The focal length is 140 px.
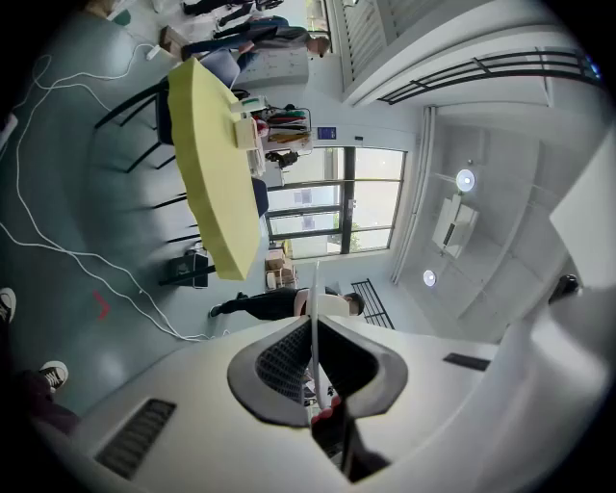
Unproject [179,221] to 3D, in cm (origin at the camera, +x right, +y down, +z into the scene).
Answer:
(-124.0, -22.0, 110.8)

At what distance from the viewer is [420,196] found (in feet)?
11.945

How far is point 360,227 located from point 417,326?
3.826 metres

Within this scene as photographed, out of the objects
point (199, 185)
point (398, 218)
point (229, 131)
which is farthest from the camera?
point (398, 218)

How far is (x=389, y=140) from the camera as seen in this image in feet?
10.117

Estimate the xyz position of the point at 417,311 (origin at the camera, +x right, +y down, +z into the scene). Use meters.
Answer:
(3.764, 2.333, 4.156)

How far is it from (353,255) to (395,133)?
4022 millimetres

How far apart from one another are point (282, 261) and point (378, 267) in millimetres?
3784

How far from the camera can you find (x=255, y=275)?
2.999 m

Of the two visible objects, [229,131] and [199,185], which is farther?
[229,131]

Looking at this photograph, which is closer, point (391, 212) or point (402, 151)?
point (402, 151)

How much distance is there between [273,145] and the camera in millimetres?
2833

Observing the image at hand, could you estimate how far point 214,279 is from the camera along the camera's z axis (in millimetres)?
1573

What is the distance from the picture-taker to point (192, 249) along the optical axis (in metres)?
1.203

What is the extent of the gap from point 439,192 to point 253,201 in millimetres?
4984

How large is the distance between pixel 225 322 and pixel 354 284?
191.17 inches

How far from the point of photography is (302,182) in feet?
12.418

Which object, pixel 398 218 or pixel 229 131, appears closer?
pixel 229 131

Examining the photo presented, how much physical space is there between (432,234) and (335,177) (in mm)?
3764

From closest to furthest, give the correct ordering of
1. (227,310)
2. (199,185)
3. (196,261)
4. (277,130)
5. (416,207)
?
(199,185) < (196,261) < (227,310) < (277,130) < (416,207)

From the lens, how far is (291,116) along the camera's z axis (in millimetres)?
2349

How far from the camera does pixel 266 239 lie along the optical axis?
166.55 inches

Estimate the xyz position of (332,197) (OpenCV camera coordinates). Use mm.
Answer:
(673, -1388, 4134)
